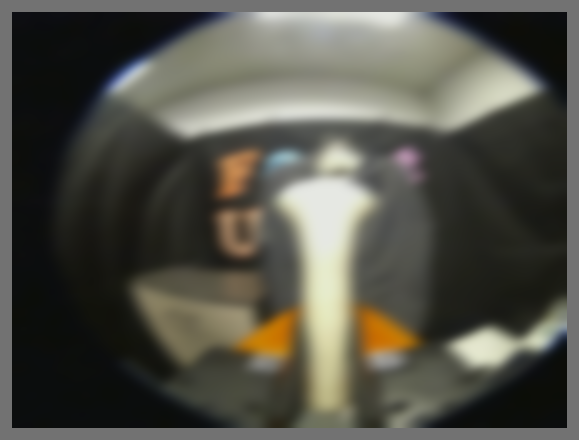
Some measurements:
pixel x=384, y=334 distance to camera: 7.5 centimetres
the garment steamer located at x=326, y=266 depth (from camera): 11.9 centimetres
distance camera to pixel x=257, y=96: 137.3 centimetres
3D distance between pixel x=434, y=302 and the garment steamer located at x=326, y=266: 141.8 centimetres
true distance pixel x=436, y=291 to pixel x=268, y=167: 152.5 centimetres
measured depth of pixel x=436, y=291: 92.6 centimetres
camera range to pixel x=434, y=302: 92.4 centimetres
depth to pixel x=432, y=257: 96.6 centimetres
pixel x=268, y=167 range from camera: 119.3 centimetres
